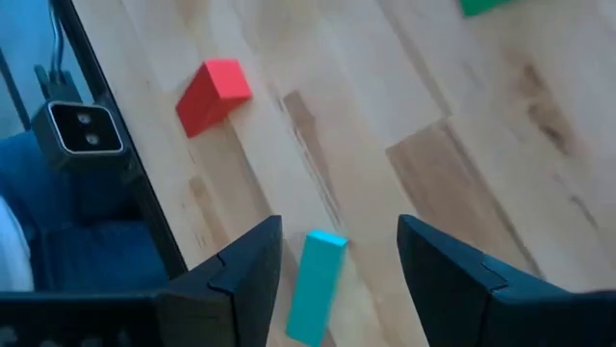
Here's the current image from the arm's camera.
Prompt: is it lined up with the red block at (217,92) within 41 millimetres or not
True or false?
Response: False

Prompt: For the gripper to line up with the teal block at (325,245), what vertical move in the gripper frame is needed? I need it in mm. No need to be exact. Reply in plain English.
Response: In the tool frame, the up-or-down offset from the tool line to the teal block at (325,245) is 56 millimetres down.

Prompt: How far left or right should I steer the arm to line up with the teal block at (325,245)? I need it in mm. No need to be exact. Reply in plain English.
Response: Relative to the jaws, the side-to-side position of the teal block at (325,245) is 4 millimetres left.

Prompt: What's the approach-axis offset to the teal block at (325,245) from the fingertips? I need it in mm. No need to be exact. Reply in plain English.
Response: Looking down the gripper's axis, the fingertips are behind the teal block at (325,245) by 74 millimetres.

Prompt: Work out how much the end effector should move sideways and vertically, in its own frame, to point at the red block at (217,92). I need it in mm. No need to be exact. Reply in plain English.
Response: To center the red block at (217,92) on the tool axis, the gripper moves 75 millimetres left and 34 millimetres up.

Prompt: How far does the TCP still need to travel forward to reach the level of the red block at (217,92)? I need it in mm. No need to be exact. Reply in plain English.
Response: Along the tool axis, the red block at (217,92) sits beyond the tool tip by 113 millimetres.

